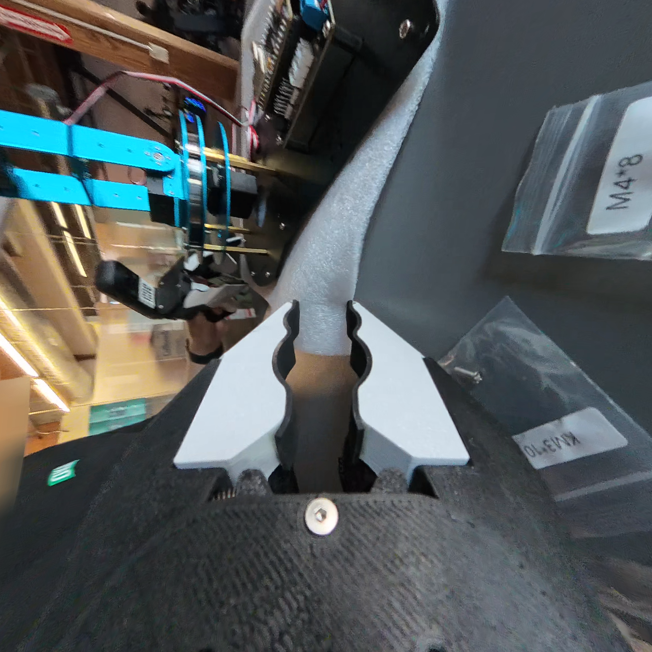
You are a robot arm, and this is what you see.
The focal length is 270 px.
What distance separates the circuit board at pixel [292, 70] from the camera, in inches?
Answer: The circuit board at pixel [292, 70] sits about 5.5 in away.
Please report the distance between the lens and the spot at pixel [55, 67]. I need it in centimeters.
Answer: Depth: 453.9 cm.
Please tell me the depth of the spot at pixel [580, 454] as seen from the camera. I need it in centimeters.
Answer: 7.3 cm or so.
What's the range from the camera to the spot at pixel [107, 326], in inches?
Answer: It's 93.6 in away.
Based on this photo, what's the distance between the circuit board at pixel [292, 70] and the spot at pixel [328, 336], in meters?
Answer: About 0.141 m apart.
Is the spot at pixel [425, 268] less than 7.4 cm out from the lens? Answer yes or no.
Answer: No.
